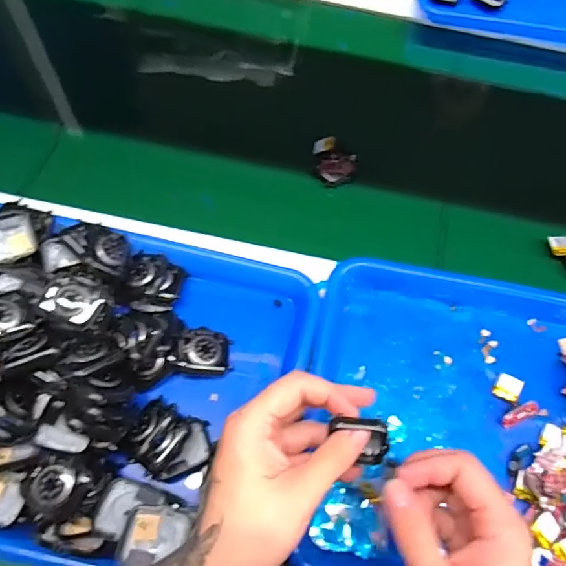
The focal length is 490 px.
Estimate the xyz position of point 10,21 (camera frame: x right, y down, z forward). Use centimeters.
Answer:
(-41.9, -40.5, 79.0)

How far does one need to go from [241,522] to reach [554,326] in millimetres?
331

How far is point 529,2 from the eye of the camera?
0.623 meters

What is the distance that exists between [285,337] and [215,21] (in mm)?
533

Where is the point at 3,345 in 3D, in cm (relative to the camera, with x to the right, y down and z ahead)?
(-19.7, 4.4, 36.4)

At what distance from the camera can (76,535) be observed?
0.334 meters

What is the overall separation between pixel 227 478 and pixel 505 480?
0.232 meters

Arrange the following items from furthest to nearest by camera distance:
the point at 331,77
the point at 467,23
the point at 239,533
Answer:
the point at 331,77 → the point at 467,23 → the point at 239,533

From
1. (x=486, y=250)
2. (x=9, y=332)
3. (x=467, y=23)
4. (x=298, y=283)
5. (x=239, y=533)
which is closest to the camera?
(x=239, y=533)

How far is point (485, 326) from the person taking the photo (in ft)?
1.390

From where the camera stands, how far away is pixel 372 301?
0.425m

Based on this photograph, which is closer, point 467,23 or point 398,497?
point 398,497

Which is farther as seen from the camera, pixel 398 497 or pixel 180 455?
pixel 180 455

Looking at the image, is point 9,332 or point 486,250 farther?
point 486,250

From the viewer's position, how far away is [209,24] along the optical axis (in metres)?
0.725

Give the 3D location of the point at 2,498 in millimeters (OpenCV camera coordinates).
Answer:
(-190, 147, 350)

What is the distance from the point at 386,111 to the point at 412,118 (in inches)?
2.73

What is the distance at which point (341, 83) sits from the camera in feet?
4.047

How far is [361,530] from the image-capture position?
34.9 centimetres

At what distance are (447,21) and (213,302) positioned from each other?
484 millimetres

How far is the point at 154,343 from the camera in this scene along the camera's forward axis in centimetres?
38.1

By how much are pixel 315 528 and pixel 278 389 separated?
0.137 metres

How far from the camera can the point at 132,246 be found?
0.428 metres
